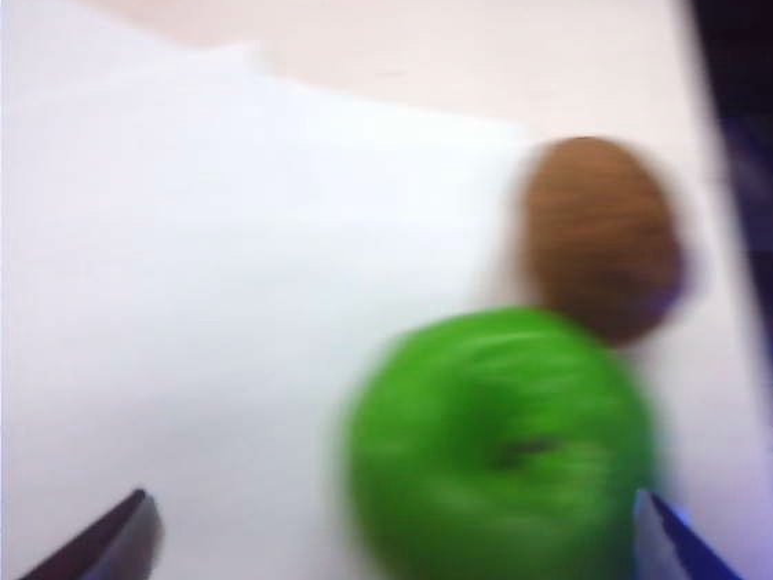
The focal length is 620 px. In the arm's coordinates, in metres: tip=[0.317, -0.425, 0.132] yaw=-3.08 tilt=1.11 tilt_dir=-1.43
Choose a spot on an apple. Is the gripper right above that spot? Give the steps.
Apple: at (500, 434)
Where the gripper would land: (427, 538)
Error right in the picture ~ 0.014 m
Error up in the picture ~ 0.021 m
Picture right, in the arm's axes = (cos(yaw), sin(yaw)) = (cos(-3.08), sin(-3.08)) = (-0.998, -0.062)
Picture up, in the arm's axes = (-sin(yaw), cos(yaw)) = (0.062, -0.998)
Move = error right * picture right + error up * picture up = 0.014 * (-0.998, -0.062) + 0.021 * (0.062, -0.998) = (-0.013, -0.022) m
Goal = tip + move = (0.317, -0.425) + (-0.013, -0.022) = (0.304, -0.447) m
Distance to move = sqrt((-0.013)**2 + (-0.022)**2) = 0.026 m
Lined up (within 0.02 m)? 0.026 >= 0.02, so no
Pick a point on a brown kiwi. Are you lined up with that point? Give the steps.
Brown kiwi: at (601, 248)
Where the gripper would land: (427, 538)
Error right in the picture ~ 0.042 m
Error up in the picture ~ 0.073 m
Picture right, in the arm's axes = (cos(yaw), sin(yaw)) = (cos(-3.08), sin(-3.08)) = (-0.998, -0.062)
Picture up, in the arm's axes = (-sin(yaw), cos(yaw)) = (0.062, -0.998)
Move = error right * picture right + error up * picture up = 0.042 * (-0.998, -0.062) + 0.073 * (0.062, -0.998) = (-0.037, -0.075) m
Goal = tip + move = (0.317, -0.425) + (-0.037, -0.075) = (0.280, -0.500) m
Distance to move = sqrt((-0.037)**2 + (-0.075)**2) = 0.084 m
Lined up (within 0.02 m)? 0.084 >= 0.02, so no
